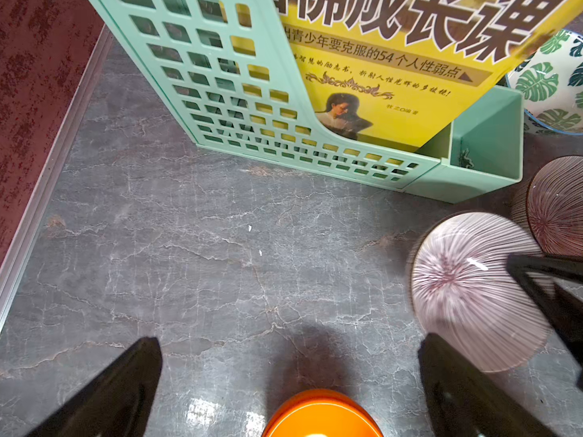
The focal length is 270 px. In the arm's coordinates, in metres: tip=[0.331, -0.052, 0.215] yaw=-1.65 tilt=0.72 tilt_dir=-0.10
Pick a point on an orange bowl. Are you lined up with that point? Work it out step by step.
Orange bowl: pixel (319, 412)
Going straight down, the gripper lands at: (286, 294)
Gap right in the image ≈ 0.027 m
Gap up in the image ≈ -0.082 m
Image right, in the arm's axes = (cos(yaw), sin(yaw)) = (cos(-1.65), sin(-1.65)) = (-0.079, -0.997)
Image up, in the arm's axes = (-sin(yaw), cos(yaw)) = (0.997, -0.079)
Move = gap right × image right + gap up × image up = 0.027 × (-0.079, -0.997) + (-0.082) × (0.997, -0.079) = (-0.084, -0.020) m
New position = tip + move = (0.331, -0.052) + (-0.084, -0.020) = (0.247, -0.072) m
Length of the move = √((-0.084)² + (-0.020)²) = 0.086 m
Lined up (within 0.02 m)? 0.086 ≥ 0.02, so no
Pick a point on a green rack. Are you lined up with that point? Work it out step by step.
Green rack: pixel (183, 17)
Going straight down, the gripper lands at: (286, 294)
Gap right in the image ≈ -0.056 m
Gap up in the image ≈ 0.152 m
Image right, in the arm's axes = (cos(yaw), sin(yaw)) = (cos(-1.65), sin(-1.65)) = (-0.079, -0.997)
Image up, in the arm's axes = (-sin(yaw), cos(yaw)) = (0.997, -0.079)
Move = gap right × image right + gap up × image up = -0.056 × (-0.079, -0.997) + 0.152 × (0.997, -0.079) = (0.156, 0.044) m
New position = tip + move = (0.331, -0.052) + (0.156, 0.044) = (0.487, -0.008) m
Length of the move = √(0.156² + 0.044²) = 0.162 m
Lined up (within 0.02 m)? 0.162 ≥ 0.02, so no
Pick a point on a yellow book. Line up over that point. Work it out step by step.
Yellow book: pixel (407, 34)
Going straight down, the gripper lands at: (286, 294)
Gap right in the image ≈ 0.065 m
Gap up in the image ≈ 0.139 m
Image right, in the arm's axes = (cos(yaw), sin(yaw)) = (cos(-1.65), sin(-1.65)) = (-0.079, -0.997)
Image up, in the arm's axes = (-sin(yaw), cos(yaw)) = (0.997, -0.079)
Move = gap right × image right + gap up × image up = 0.065 × (-0.079, -0.997) + 0.139 × (0.997, -0.079) = (0.133, -0.076) m
New position = tip + move = (0.331, -0.052) + (0.133, -0.076) = (0.464, -0.128) m
Length of the move = √(0.133² + (-0.076)²) = 0.153 m
Lined up to begin with (within 0.02 m)? 0.153 ≥ 0.02, so no
